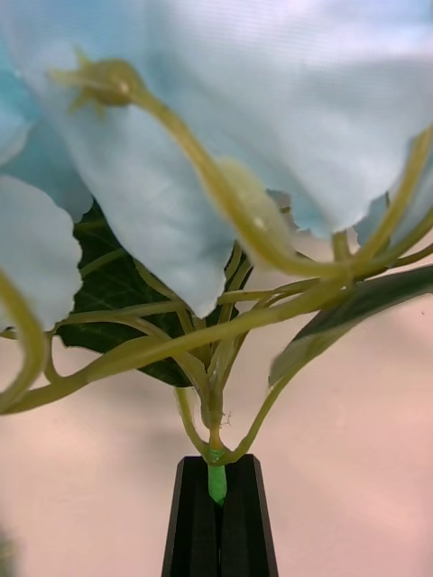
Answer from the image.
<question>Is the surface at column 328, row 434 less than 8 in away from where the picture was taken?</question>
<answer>yes</answer>
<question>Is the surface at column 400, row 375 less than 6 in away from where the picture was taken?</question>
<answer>yes</answer>
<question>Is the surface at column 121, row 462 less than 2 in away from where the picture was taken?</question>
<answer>no</answer>
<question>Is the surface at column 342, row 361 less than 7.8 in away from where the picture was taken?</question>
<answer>yes</answer>
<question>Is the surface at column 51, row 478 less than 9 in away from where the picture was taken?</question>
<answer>yes</answer>
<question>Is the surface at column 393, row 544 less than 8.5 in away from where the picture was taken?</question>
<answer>yes</answer>
